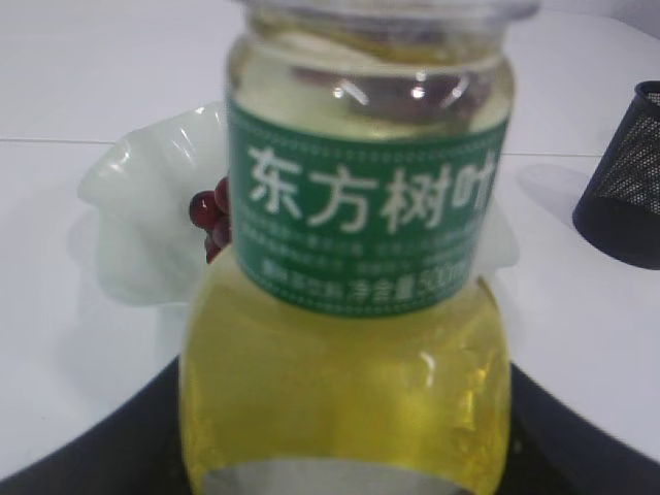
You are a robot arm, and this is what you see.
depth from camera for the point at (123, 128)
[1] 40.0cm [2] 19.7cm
1
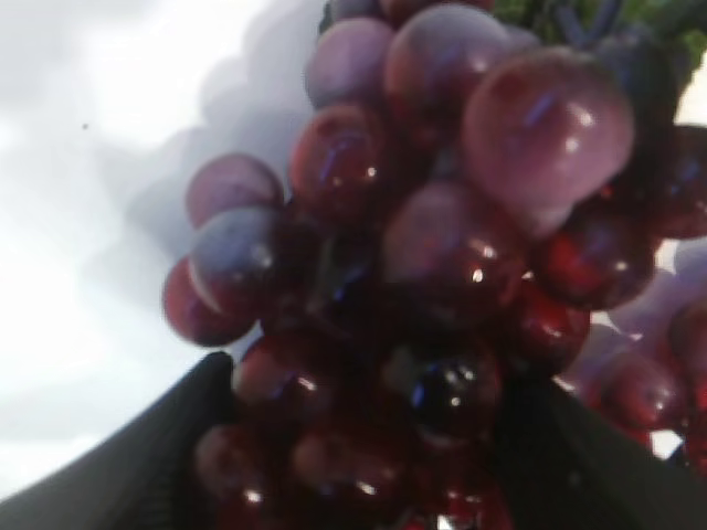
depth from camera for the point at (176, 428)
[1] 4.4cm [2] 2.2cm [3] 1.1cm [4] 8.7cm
4
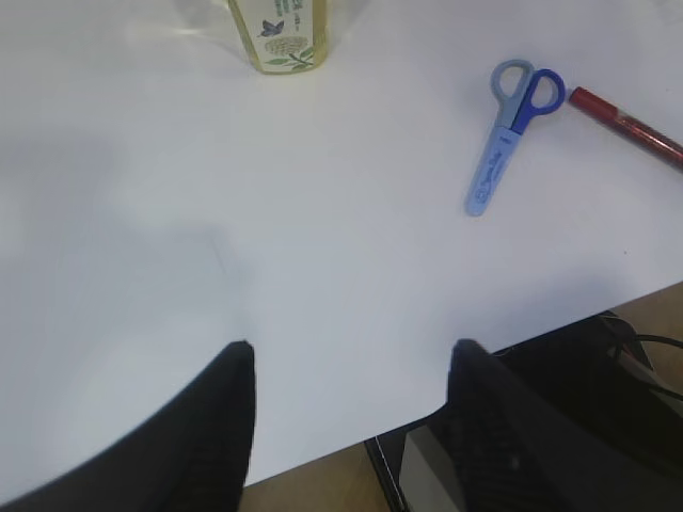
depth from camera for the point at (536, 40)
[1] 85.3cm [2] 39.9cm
2
